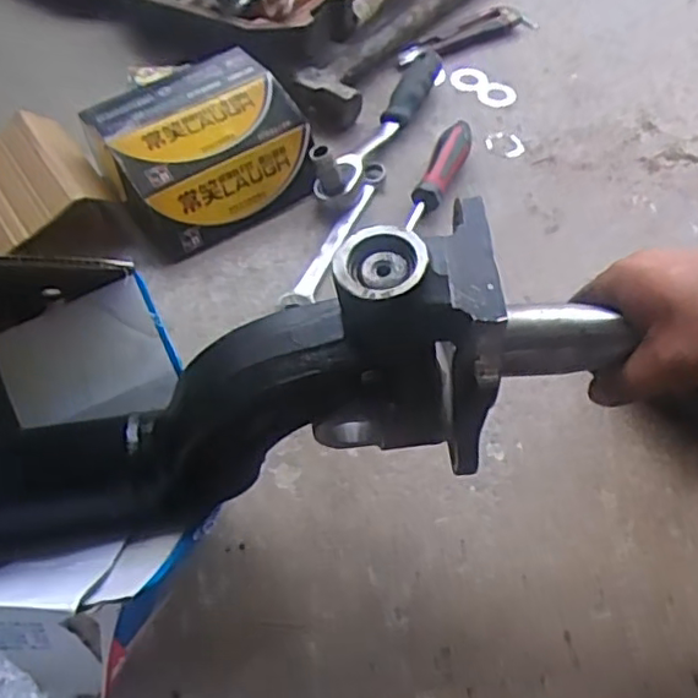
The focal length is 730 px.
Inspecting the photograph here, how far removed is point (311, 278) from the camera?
0.63 metres

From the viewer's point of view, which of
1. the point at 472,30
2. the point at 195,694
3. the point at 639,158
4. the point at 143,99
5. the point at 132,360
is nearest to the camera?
the point at 195,694

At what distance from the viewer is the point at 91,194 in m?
0.65

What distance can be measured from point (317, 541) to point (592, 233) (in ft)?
1.29

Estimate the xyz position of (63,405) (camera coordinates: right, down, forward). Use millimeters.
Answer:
(-192, 38, 488)

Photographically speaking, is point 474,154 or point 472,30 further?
point 472,30

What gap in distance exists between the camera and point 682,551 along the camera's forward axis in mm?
501

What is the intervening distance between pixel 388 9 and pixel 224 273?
41.1 centimetres

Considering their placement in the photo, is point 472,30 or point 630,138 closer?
point 630,138

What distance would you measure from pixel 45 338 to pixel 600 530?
408mm

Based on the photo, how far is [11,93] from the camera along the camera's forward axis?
2.713ft

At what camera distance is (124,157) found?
2.045 feet

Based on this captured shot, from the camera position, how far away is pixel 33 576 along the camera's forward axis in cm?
43.0

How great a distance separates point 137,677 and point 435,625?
18.8 centimetres

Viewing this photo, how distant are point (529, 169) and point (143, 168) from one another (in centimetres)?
37.1

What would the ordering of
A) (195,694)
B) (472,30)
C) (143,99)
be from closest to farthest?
(195,694), (143,99), (472,30)

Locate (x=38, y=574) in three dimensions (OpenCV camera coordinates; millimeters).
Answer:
(-184, 134, 430)

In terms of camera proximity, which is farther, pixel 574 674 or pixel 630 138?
pixel 630 138

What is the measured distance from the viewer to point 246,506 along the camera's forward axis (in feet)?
1.70

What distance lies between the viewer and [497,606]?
0.48 m

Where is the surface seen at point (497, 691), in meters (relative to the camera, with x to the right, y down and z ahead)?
(0.092, 0.211, 0.447)

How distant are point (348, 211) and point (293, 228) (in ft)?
0.18

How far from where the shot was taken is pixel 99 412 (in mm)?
493
